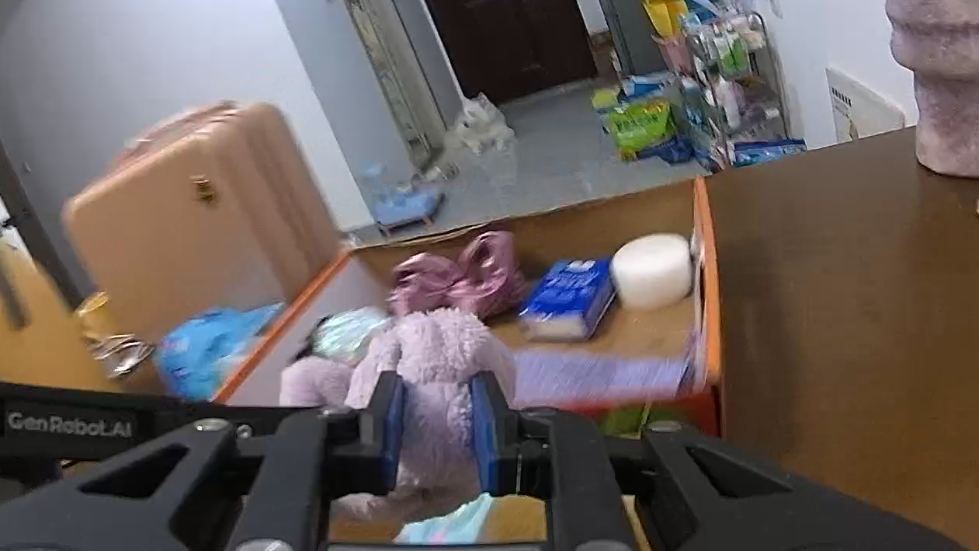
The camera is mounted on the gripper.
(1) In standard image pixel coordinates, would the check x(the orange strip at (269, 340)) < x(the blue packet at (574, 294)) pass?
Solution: Yes.
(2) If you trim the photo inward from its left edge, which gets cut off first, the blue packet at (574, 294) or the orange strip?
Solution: The orange strip.
